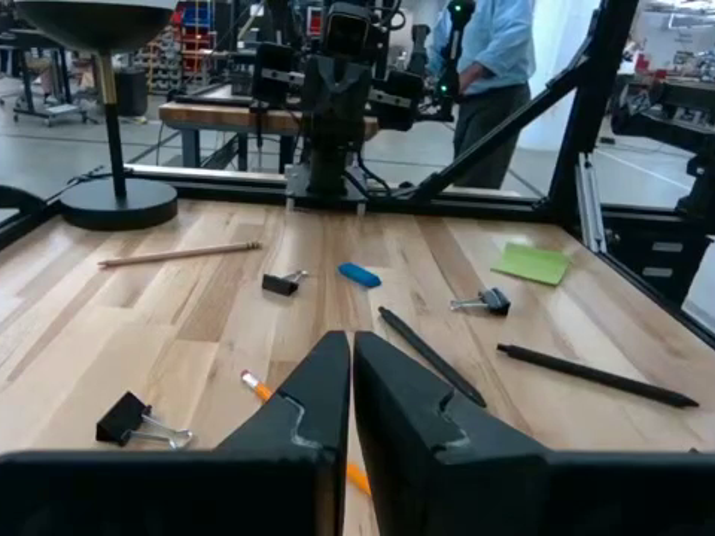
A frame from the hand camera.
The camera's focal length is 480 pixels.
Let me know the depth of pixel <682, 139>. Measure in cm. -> Approximately 83.0 centimetres.
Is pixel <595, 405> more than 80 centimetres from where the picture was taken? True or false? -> False
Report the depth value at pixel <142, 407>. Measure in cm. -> It's roughly 30.9 centimetres from the lens.
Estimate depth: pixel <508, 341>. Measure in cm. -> Roughly 45.3 centimetres.
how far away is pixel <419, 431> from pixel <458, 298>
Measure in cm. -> It comes to 46.6 centimetres.
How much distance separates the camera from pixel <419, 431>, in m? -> About 0.064 metres from the camera.
